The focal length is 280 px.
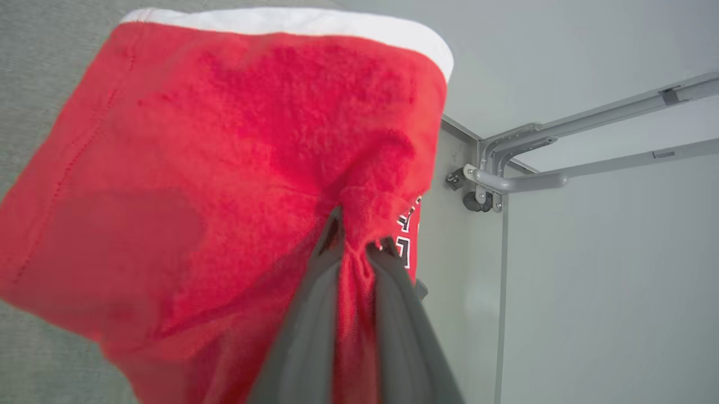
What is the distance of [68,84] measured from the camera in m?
0.14

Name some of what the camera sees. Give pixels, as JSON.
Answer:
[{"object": "garment", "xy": [224, 157]}]
